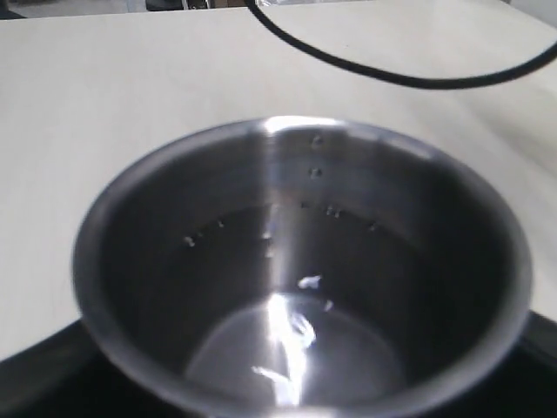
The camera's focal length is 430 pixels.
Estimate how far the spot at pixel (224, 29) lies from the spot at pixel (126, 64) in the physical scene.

The distance of the spot at pixel (126, 64) from the spot at pixel (224, 29) is about 4.6 inches.

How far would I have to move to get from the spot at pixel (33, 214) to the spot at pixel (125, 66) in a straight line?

The spot at pixel (33, 214) and the spot at pixel (125, 66) sit about 7.2 inches from each other.

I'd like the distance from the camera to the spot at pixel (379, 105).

In this image, the depth of the spot at pixel (379, 105) is roughly 12.7 inches.

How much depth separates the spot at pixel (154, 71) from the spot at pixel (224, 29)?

The additional distance from the camera to the spot at pixel (224, 29), beyond the spot at pixel (154, 71), is 3.1 inches.

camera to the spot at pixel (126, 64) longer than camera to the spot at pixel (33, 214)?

Yes

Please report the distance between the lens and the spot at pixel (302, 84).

From where the picture was taken, the spot at pixel (302, 84) is about 13.7 inches away.

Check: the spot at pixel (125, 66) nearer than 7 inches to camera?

No

